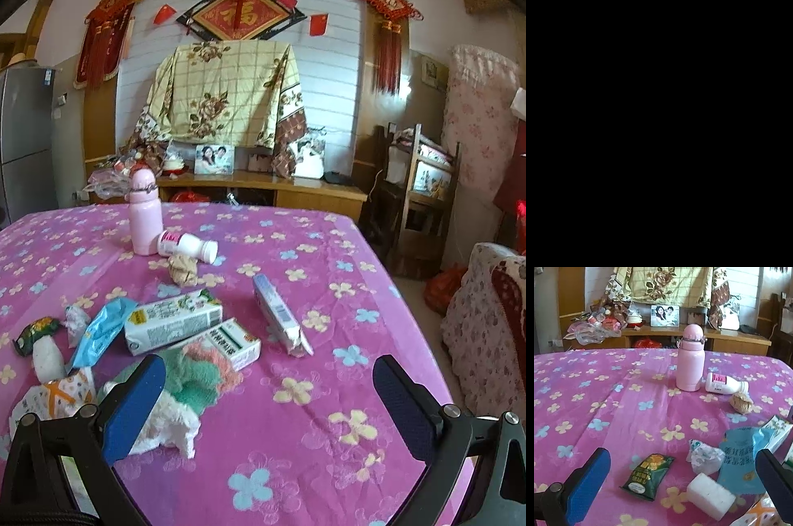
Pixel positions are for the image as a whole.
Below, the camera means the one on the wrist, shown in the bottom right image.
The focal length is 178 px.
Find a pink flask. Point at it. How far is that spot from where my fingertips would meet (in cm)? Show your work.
Where the fingertips would meet: pixel (682, 449), depth ≈ 13.1 cm
Pink flask: pixel (690, 358), depth ≈ 41.5 cm
Ahead = object depth - fingertip depth = 41.5 - 13.1 = 28.4 cm
Right of the fingertips ≈ 1.7 cm
Down from the fingertips ≈ -14.1 cm
Straight-line distance = √(ahead² + right² + down²) = √(28.4² + 1.7² + (-14.1)²) = 31.8 cm
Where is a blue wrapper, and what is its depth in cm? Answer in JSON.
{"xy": [739, 460], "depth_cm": 24.5}
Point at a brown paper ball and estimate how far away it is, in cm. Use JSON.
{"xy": [740, 402], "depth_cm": 38.1}
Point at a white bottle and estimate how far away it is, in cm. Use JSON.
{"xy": [726, 383], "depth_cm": 43.4}
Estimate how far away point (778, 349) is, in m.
1.528
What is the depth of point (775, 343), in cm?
156.5
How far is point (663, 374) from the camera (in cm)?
54.4
